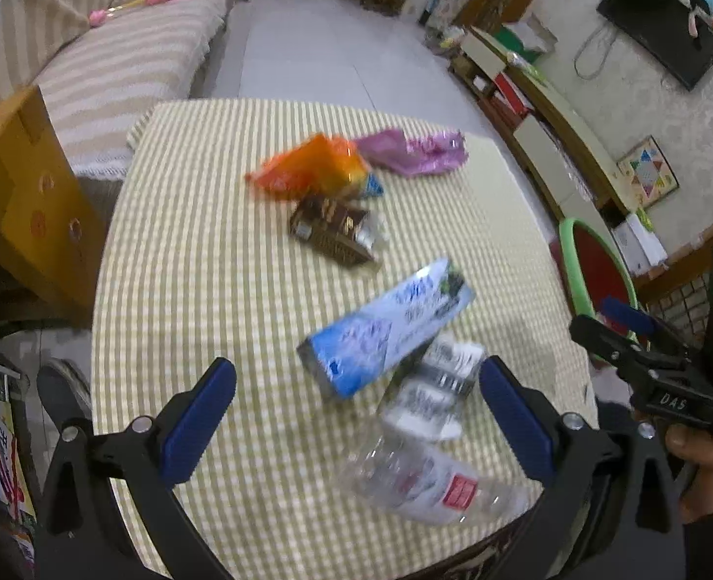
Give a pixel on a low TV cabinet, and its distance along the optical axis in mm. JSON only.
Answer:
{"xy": [551, 119], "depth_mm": 1046}

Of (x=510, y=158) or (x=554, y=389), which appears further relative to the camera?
(x=510, y=158)

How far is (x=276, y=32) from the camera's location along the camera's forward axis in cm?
127.1

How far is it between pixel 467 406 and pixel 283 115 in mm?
381

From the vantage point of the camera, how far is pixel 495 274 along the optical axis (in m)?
0.316

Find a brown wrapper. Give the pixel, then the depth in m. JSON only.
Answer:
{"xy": [334, 232], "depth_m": 0.246}

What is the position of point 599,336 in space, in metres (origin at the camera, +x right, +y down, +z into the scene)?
(0.140, 0.029, 0.130)

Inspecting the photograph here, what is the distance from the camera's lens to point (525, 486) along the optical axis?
0.726 feet

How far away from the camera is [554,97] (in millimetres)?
1087

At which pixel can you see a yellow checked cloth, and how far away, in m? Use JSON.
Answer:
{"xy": [205, 271], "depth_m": 0.222}

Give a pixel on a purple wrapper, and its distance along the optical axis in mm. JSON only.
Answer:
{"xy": [412, 151], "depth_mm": 301}

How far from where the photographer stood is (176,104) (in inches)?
11.22

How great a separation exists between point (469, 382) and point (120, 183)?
1.462ft

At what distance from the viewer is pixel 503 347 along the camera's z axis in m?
0.279

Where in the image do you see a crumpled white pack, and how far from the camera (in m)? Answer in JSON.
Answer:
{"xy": [434, 388], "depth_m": 0.199}

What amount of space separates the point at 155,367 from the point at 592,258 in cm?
67.6

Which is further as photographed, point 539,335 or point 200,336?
point 539,335

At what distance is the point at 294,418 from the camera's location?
200 millimetres

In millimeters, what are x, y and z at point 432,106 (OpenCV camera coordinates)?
(388, -929, 1293)

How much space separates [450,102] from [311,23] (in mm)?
1165

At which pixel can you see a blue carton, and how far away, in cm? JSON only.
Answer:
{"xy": [386, 327], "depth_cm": 21.0}

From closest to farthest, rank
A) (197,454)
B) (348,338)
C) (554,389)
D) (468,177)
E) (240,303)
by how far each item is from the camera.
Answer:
(197,454), (348,338), (240,303), (554,389), (468,177)

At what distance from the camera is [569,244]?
13.44 inches
